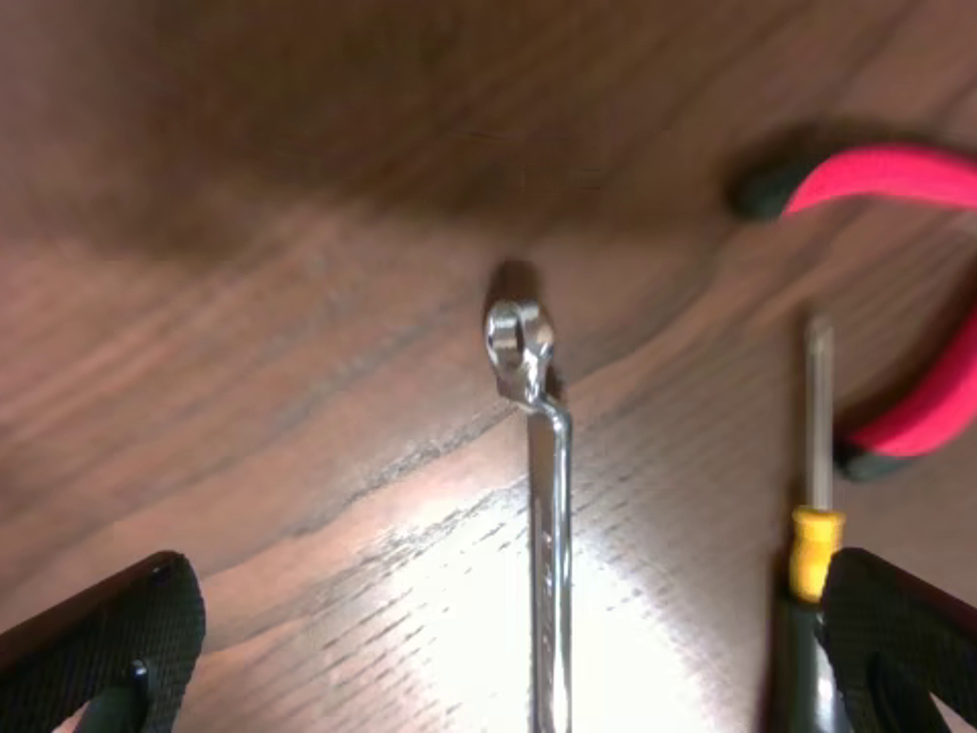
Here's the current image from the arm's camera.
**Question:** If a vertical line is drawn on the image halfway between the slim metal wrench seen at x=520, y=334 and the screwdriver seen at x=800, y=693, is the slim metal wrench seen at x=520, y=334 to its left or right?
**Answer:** left

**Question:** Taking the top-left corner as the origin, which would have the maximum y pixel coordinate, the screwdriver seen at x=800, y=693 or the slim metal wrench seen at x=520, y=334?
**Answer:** the screwdriver

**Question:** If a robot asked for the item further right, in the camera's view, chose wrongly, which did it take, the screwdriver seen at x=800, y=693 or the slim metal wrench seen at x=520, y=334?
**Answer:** the slim metal wrench

